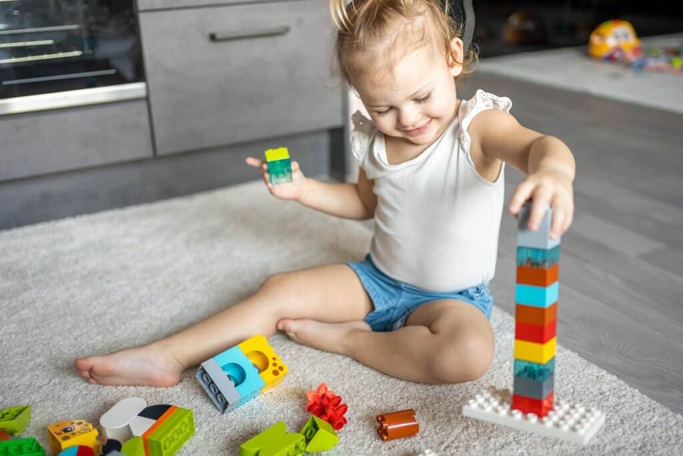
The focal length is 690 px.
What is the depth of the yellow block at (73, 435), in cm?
86.0
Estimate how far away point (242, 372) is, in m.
0.981
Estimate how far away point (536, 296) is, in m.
0.734
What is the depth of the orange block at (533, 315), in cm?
74.4
